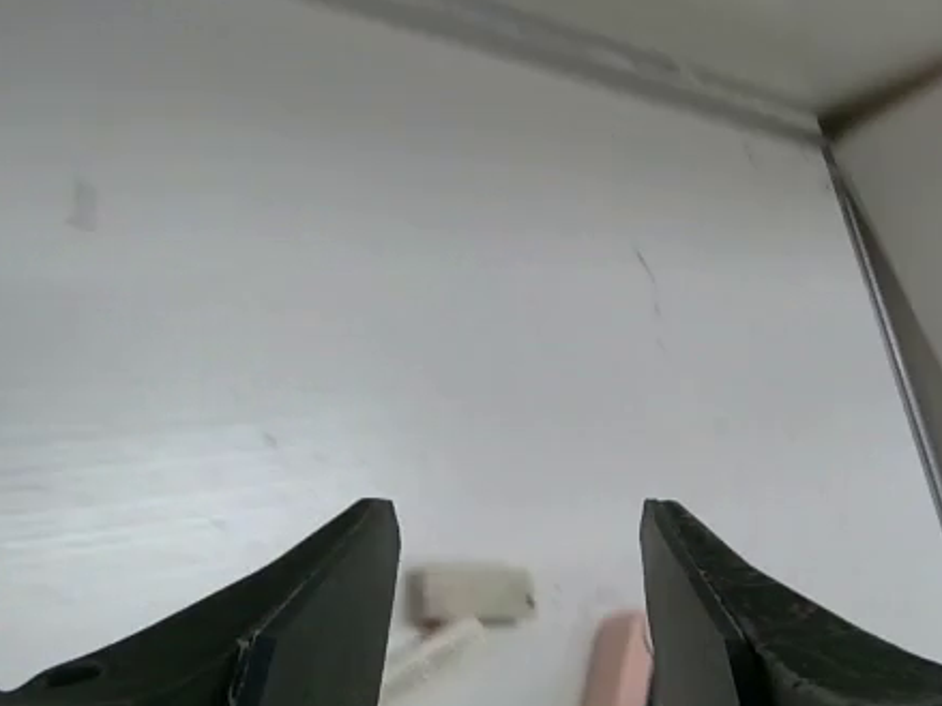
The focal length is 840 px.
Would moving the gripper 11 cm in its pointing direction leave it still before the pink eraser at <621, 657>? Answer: no
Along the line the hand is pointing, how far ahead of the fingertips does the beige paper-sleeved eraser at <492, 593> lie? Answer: The forward distance from the fingertips along the gripper's pointing direction to the beige paper-sleeved eraser at <492, 593> is 8.3 cm.
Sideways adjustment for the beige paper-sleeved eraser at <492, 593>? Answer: The side-to-side move that centers the gripper on the beige paper-sleeved eraser at <492, 593> is 1.7 cm to the left.
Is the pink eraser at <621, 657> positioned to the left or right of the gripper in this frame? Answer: In this image, the pink eraser at <621, 657> sits on the gripper's right.
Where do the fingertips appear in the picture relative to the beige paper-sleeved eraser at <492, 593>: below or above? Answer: The fingertips appear above the beige paper-sleeved eraser at <492, 593> in the picture.
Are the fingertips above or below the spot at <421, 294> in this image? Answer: The fingertips appear below the spot at <421, 294> in the image.
